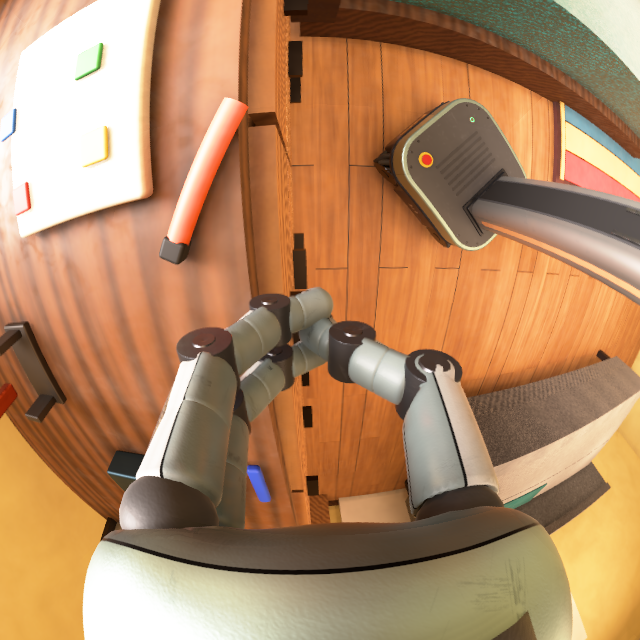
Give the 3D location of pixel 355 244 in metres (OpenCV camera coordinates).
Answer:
(0.139, -0.295, 1.041)

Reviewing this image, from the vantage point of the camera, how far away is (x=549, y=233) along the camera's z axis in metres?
0.44

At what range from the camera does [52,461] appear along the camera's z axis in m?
0.33

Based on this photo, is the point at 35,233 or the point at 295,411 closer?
the point at 35,233

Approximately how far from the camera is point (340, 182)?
36.30 inches

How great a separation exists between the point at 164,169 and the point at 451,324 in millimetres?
1350

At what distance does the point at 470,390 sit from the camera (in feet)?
4.96

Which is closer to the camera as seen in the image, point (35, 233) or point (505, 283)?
point (35, 233)

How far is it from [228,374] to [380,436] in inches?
69.47

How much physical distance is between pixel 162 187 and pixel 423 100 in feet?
3.60

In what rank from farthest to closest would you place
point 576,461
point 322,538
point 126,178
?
point 576,461 → point 126,178 → point 322,538

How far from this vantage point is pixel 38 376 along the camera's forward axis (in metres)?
0.21

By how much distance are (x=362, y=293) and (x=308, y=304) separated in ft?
3.47

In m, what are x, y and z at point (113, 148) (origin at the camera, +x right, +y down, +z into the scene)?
(-0.141, -0.117, 0.123)

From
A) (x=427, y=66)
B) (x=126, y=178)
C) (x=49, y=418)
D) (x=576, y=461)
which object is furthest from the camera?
(x=576, y=461)

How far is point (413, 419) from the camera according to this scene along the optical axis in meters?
0.07

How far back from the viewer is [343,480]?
6.127 feet

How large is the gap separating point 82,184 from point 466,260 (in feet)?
4.25

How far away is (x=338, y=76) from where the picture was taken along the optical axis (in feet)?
2.36

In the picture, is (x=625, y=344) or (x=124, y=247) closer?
(x=124, y=247)

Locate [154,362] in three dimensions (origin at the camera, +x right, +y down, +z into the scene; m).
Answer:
(-0.157, 0.040, 0.226)

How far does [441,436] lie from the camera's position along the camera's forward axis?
0.189 ft

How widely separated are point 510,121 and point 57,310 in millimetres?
1546
